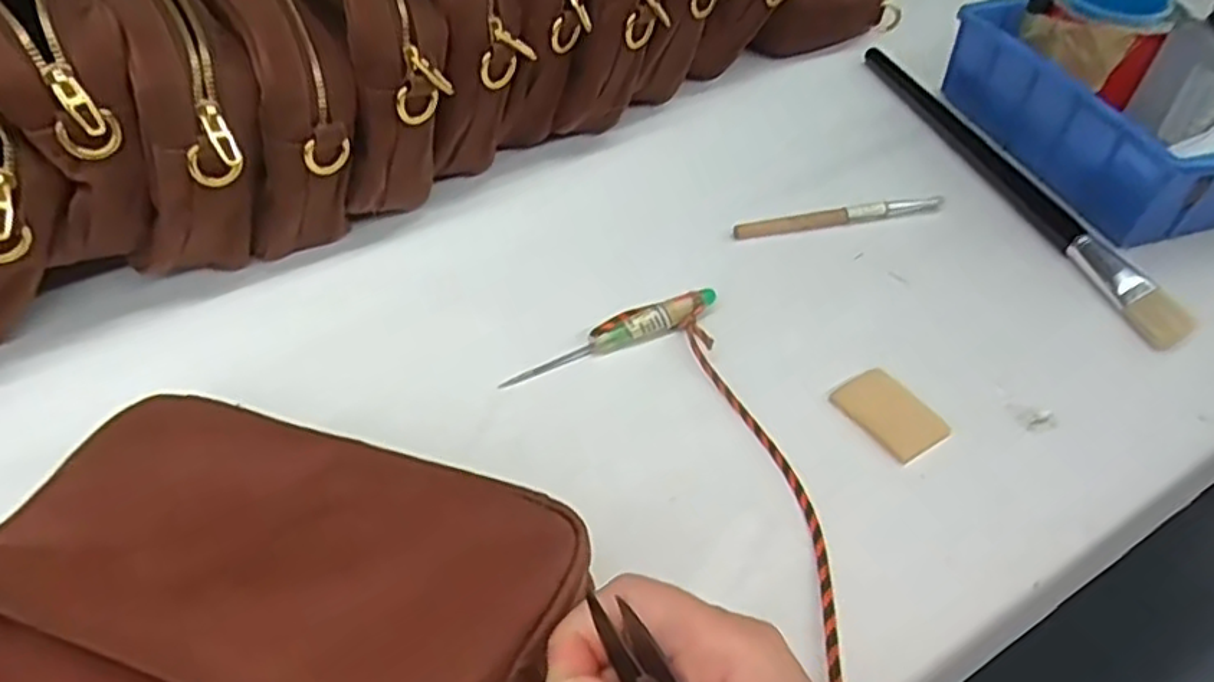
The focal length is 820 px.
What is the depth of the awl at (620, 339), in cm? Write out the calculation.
Endpoints: (501, 383), (696, 318)
Physical span: about 10.1 cm
Span in the image = sqrt((696 - 501)^2 + (383 - 318)^2) = 206 px
Distance from the camera = focal length * physical span / span in the image = 820 * 10.1 / 206 = 40.2 cm
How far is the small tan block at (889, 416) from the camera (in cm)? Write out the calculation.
Endpoints: (850, 379), (930, 449)
Physical span: about 4.9 cm
Span in the image = sqrt((930 - 850)^2 + (449 - 379)^2) = 106 px
Distance from the camera = focal length * physical span / span in the image = 820 * 4.9 / 106 = 37.9 cm
